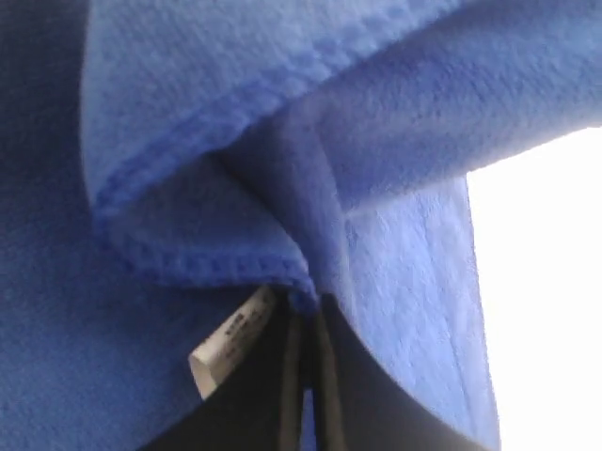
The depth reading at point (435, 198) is 16.4 centimetres.
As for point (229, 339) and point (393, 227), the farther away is point (393, 227).
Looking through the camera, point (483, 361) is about 19.2 centimetres away.
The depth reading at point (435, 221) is 16.4 centimetres.
